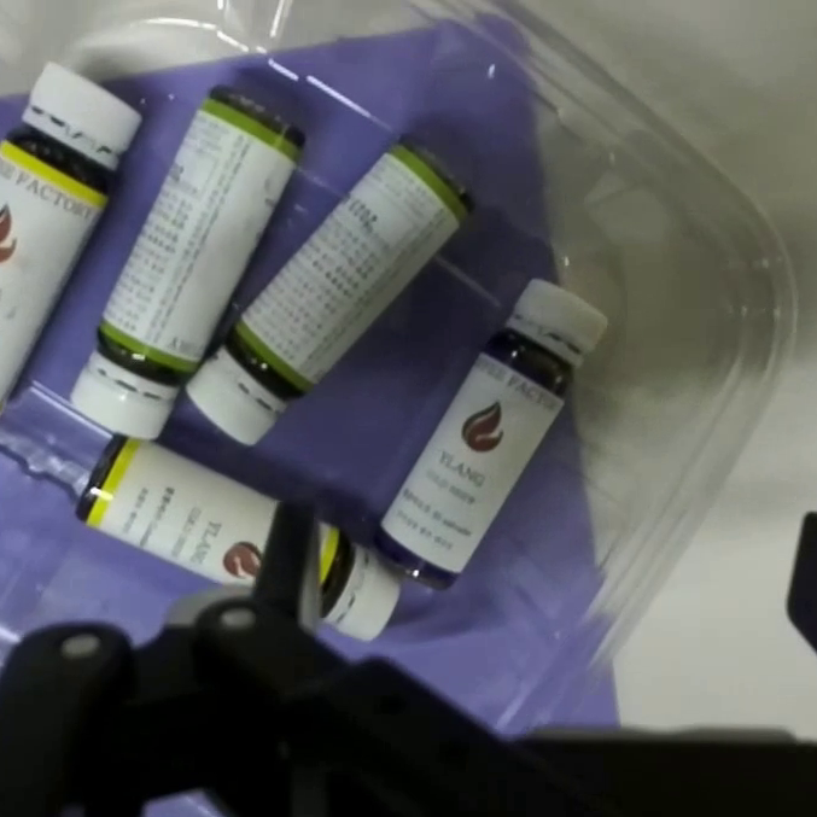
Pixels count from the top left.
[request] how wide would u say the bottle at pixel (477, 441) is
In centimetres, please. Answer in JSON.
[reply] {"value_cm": 2.3}
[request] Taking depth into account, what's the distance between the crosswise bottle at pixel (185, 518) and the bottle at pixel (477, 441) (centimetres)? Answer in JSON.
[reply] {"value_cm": 7.1}
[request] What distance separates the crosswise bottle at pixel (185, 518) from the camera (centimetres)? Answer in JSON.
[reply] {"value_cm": 20.5}
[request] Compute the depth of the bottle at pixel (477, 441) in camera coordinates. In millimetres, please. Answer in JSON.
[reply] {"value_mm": 213}
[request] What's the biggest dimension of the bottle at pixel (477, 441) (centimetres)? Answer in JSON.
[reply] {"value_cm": 7.9}
